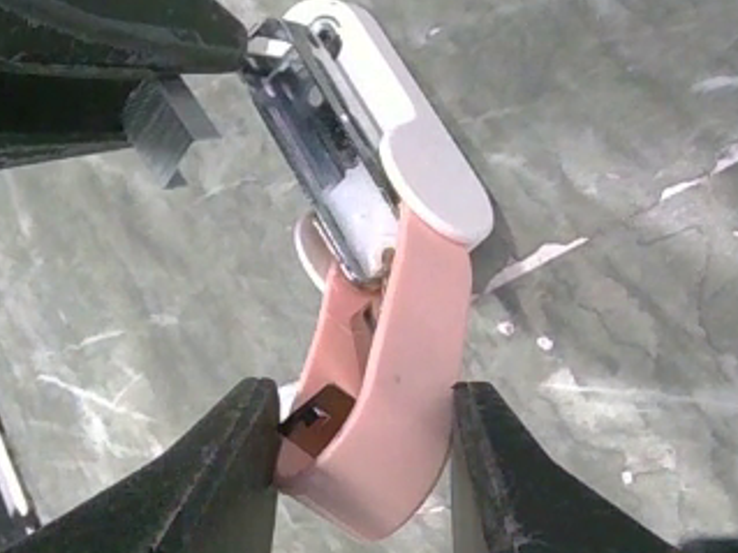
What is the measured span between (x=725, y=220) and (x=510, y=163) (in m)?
0.043

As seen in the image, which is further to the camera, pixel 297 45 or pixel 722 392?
pixel 297 45

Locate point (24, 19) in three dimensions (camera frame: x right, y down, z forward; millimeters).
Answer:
(-45, -33, 132)

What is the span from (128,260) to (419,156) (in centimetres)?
11.6

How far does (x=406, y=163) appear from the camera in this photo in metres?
0.177

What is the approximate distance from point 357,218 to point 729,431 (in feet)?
0.243

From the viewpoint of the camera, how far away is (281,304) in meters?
0.234

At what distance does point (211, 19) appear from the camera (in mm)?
172

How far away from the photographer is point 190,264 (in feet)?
0.829

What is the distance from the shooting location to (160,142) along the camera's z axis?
16.7 cm

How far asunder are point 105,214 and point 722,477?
0.570 feet

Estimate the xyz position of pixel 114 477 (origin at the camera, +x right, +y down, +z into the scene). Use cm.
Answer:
(-7.3, 5.8, 29.1)

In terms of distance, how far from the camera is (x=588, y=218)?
18.0 centimetres

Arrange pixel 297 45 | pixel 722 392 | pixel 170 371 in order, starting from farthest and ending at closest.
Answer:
pixel 170 371 > pixel 297 45 > pixel 722 392

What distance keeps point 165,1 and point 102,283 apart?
0.427ft

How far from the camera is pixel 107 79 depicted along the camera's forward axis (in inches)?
6.76

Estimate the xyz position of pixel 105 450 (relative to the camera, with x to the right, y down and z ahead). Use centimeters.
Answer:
(-7.5, 5.0, 29.1)

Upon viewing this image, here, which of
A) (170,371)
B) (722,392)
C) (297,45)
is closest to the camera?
(722,392)

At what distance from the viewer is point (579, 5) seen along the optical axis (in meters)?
0.174

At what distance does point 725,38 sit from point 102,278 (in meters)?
0.181

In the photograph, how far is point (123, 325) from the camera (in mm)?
275

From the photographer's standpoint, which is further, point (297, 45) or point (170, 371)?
point (170, 371)
